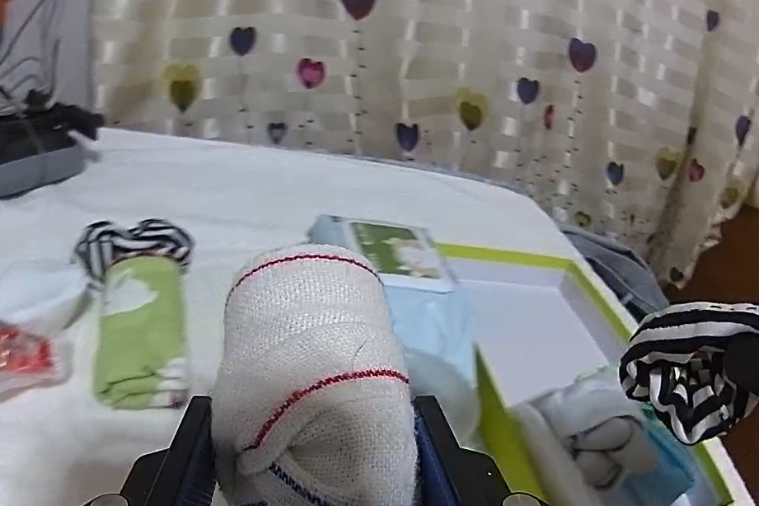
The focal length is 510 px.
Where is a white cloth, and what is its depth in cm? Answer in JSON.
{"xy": [313, 437], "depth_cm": 9.0}
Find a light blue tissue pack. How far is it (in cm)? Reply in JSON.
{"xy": [428, 306], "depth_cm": 29.2}
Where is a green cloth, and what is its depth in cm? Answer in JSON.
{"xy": [139, 370], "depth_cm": 26.2}
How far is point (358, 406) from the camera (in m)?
0.093
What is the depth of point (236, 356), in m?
0.109
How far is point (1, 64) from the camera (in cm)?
71.7
